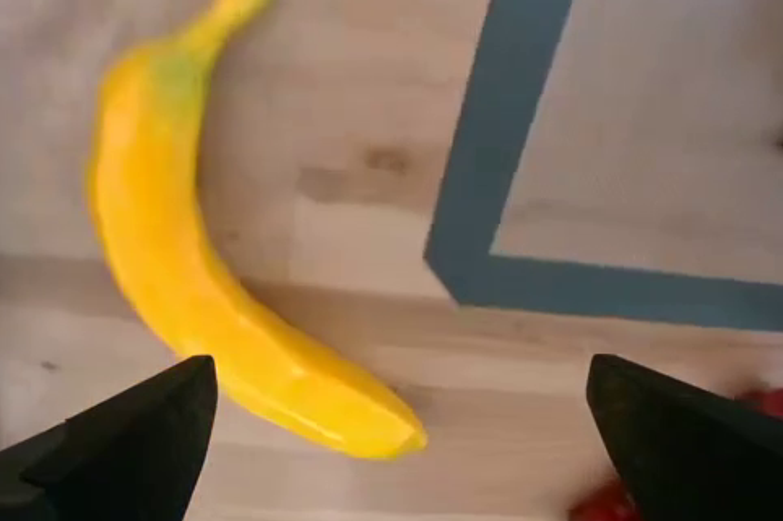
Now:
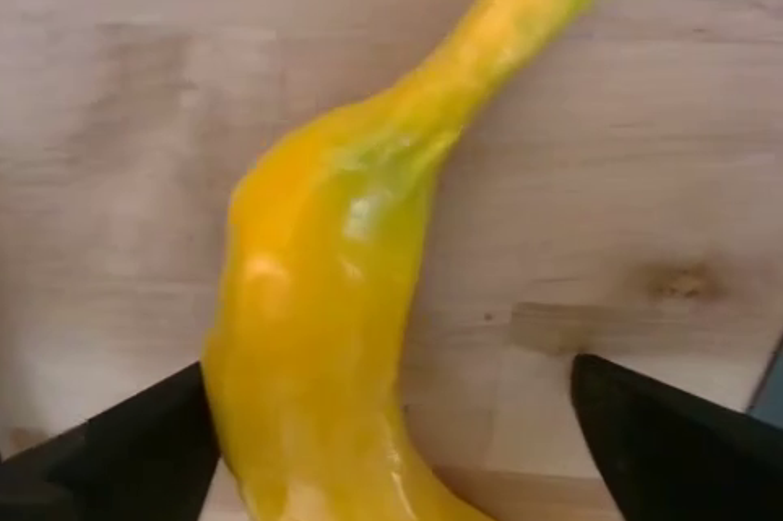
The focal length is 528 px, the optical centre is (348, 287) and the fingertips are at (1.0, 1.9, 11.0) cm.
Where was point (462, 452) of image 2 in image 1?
[274, 268]
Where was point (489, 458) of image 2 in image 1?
[291, 273]
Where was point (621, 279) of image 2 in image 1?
[355, 155]
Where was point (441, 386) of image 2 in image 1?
[259, 219]
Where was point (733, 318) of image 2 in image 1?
[415, 184]
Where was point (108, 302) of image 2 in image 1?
[43, 140]
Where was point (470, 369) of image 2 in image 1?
[275, 208]
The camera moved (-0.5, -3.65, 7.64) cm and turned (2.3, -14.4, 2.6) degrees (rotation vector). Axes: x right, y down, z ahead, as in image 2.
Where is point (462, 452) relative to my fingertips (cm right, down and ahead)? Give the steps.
In image 1: (274, 268)
Lens distortion: small
With the camera's turn undone = (274, 268) rotated by (-2.3, 14.4, -2.6) degrees = (407, 290)
Disparity in y = 290 − 452 = -162 px
Pixels from centre = 290 − 287 = 3 px
Depth = (focal length × move down − pixels from centre × move ahead) ÷ disparity = (528 × (-3.65) − 3 × 7.64) ÷ (-162) = (-1927.2 − 22.92) ÷ (-162) = -1950.12 ÷ (-162) = 12.0 cm
Right of the camera = (x − centre x) × depth ÷ focal length = (462 − 348) × 12.0 ÷ 528 = 2.6 cm
Down from the camera = (y − centre y) × depth ÷ focal length = (452 − 287) × 12.0 ÷ 528 = 3.8 cm
Offset = (right, down, depth) − fingertips = (2.6, 3.8, 12.0) − (1.0, 1.9, 11.0) = (1.6, 1.9, 1.0) cm
Between the fingers? no
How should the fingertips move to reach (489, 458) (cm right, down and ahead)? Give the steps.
In image 1: (291, 273)
Lens distortion: small
With the camera's turn undone = (291, 273) rotated by (-2.3, 14.4, -2.6) degrees = (424, 294)
Disparity in y = 294 − 458 = -164 px
Pixels from centre = 294 − 287 = 7 px
Depth = (focal length × move down − pixels from centre × move ahead) ÷ disparity = (528 × (-3.65) − 7 × 7.64) ÷ (-164) = (-1927.2 − 53.48) ÷ (-164) = -1980.68 ÷ (-164) = 12.1 cm
Right of the camera = (x − centre x) × depth ÷ focal length = (489 − 348) × 12.1 ÷ 528 = 3.2 cm
Down from the camera = (y − centre y) × depth ÷ focal length = (458 − 287) × 12.1 ÷ 528 = 3.9 cm
Offset = (right, down, depth) − fingertips = (3.2, 3.9, 12.1) − (1.0, 1.9, 11.0) = (2.2, 2.0, 1.1) cm
Between the fingers? no
